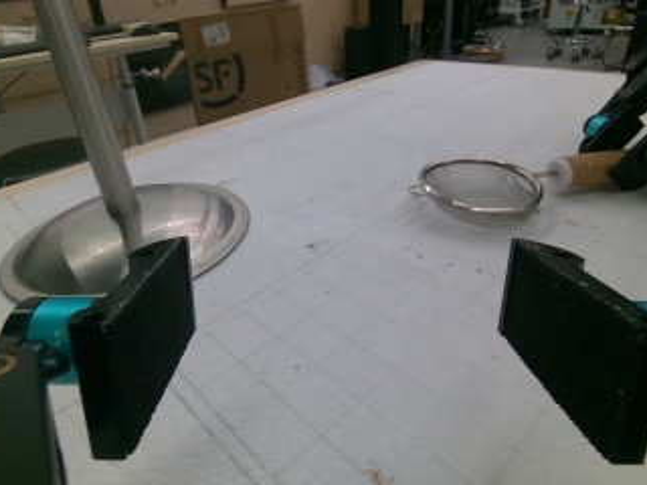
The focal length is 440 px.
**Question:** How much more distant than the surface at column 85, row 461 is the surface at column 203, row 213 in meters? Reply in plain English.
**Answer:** Behind the surface at column 85, row 461, at a greater camera distance, sits the surface at column 203, row 213, by 0.152 m.

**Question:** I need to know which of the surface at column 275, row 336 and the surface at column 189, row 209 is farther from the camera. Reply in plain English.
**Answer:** Looking at the surface at column 275, row 336 and the surface at column 189, row 209, the one further back is the surface at column 189, row 209.

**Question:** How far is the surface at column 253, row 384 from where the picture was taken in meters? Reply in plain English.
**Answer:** The image puts the surface at column 253, row 384 at a depth of 0.165 m.

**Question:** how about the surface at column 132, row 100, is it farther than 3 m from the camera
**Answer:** no

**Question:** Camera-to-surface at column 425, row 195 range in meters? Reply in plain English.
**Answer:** From where the picture was taken, the surface at column 425, row 195 is about 0.296 m away.

